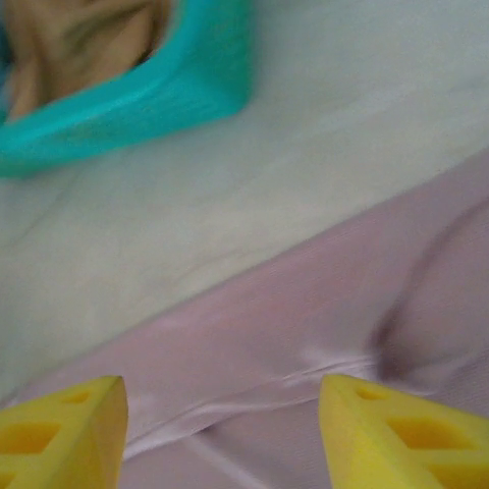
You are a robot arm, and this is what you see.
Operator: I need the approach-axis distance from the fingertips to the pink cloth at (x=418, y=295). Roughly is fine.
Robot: Roughly 9 cm.
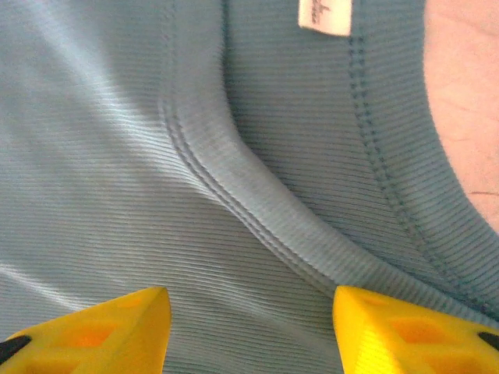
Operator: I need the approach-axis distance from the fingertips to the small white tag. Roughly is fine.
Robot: Roughly 3 cm.
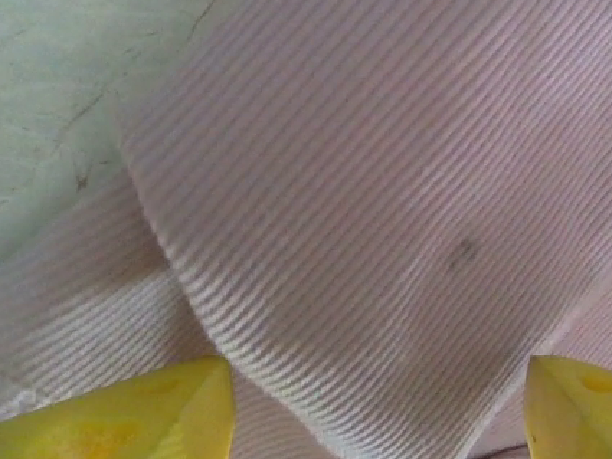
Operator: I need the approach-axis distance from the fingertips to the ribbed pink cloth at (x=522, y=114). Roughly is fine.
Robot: Roughly 2 cm.
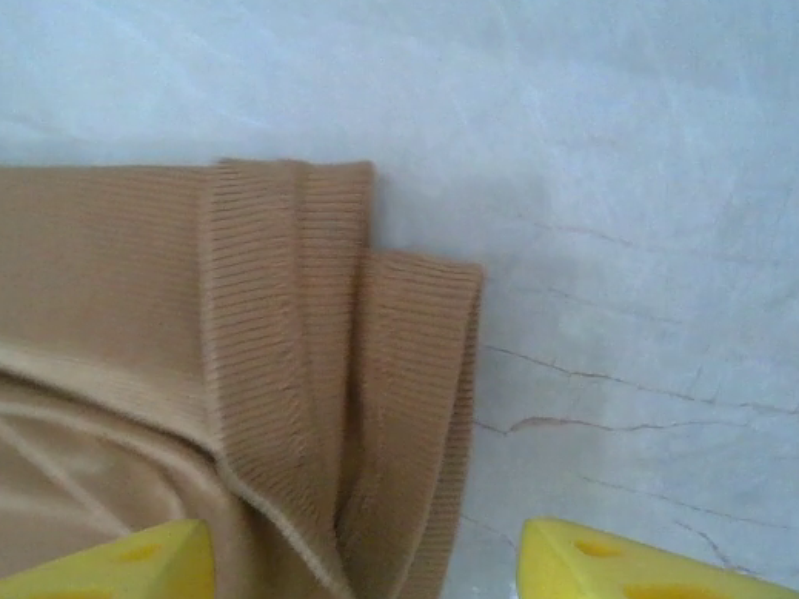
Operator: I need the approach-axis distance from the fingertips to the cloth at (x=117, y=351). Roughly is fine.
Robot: Roughly 3 cm.
